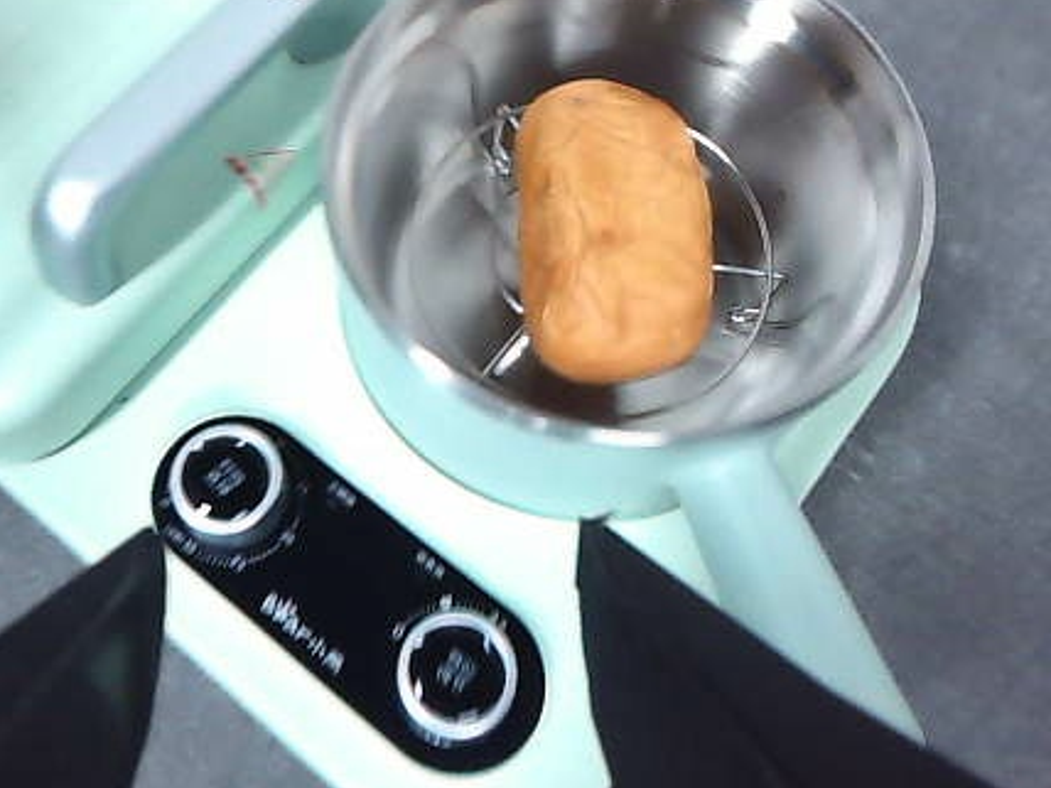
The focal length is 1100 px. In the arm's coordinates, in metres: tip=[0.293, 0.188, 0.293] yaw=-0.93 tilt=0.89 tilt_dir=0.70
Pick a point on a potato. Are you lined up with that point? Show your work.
Potato: pixel (617, 207)
Going straight down, the gripper lands at: (412, 781)
Error right in the image ≈ 0.056 m
Error up in the image ≈ 0.127 m
Image right, in the arm's axes = (cos(yaw), sin(yaw)) = (cos(-0.93), sin(-0.93)) = (0.598, -0.802)
Image up, in the arm's axes = (-sin(yaw), cos(yaw)) = (0.802, 0.598)
Move = error right · image right + error up · image up = 0.056 · (0.598, -0.802) + 0.127 · (0.802, 0.598) = (0.135, 0.031) m
New position = tip + move = (0.293, 0.188) + (0.135, 0.031) = (0.428, 0.219) m
Distance to move = √(0.135² + 0.031²) = 0.139 m
Lined up (within 0.02 m)? 0.139 ≥ 0.02, so no
